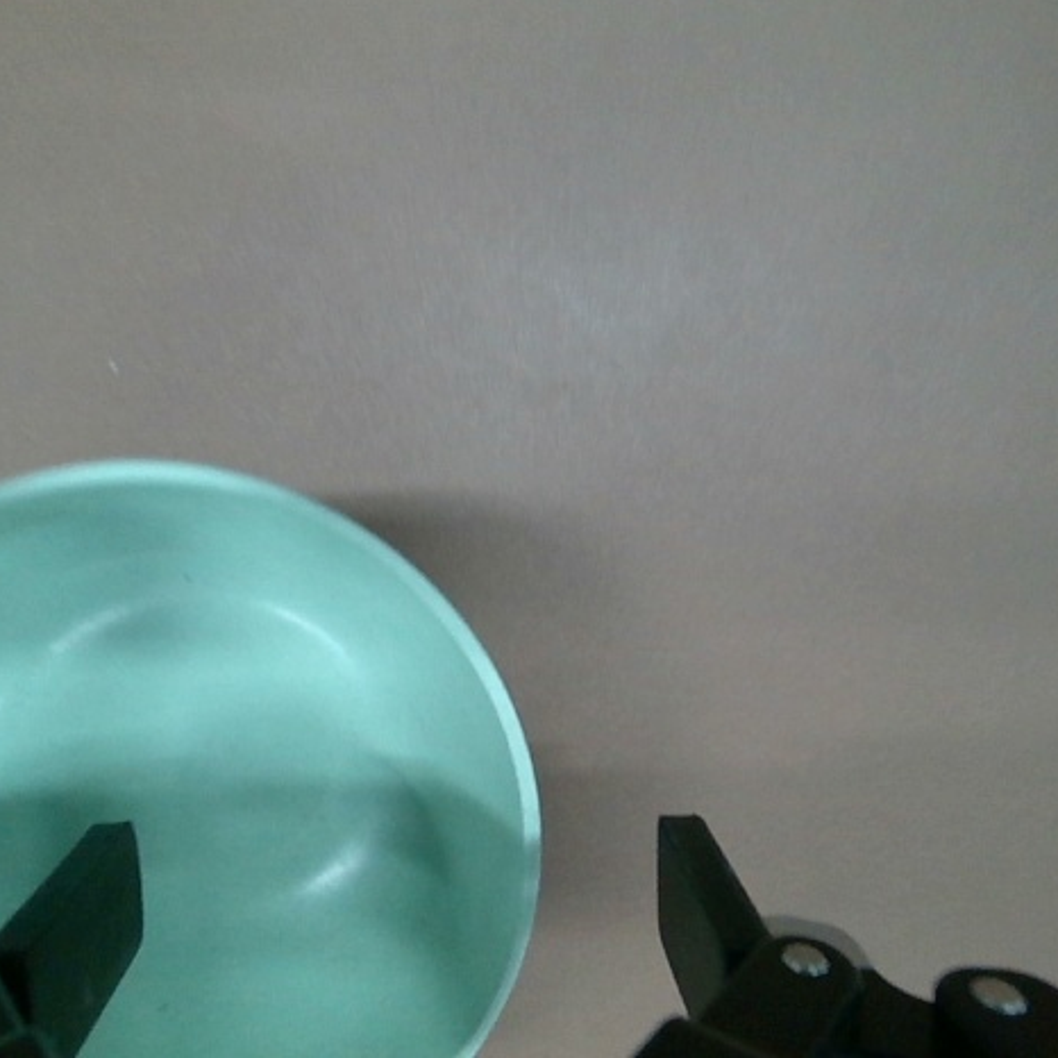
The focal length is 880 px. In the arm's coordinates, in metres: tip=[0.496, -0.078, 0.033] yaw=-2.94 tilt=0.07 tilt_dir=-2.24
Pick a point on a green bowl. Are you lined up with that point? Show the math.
Green bowl: pixel (137, 743)
Where the gripper would land: (399, 778)
Offset right in the picture ≈ -0.057 m
Offset up in the picture ≈ 0.009 m
Picture right, in the arm's axes = (cos(yaw), sin(yaw)) = (cos(-2.94), sin(-2.94)) = (-0.980, -0.200)
Picture up, in the arm's axes = (-sin(yaw), cos(yaw)) = (0.200, -0.980)
Move = offset right × picture right + offset up × picture up = -0.057 × (-0.980, -0.200) + 0.009 × (0.200, -0.980) = (0.058, 0.003) m
Target = tip + move = (0.496, -0.078) + (0.058, 0.003) = (0.554, -0.075) m
Distance to move = √(0.058² + 0.003²) = 0.058 m
Lined up (within 0.02 m)? 0.058 ≥ 0.02, so no
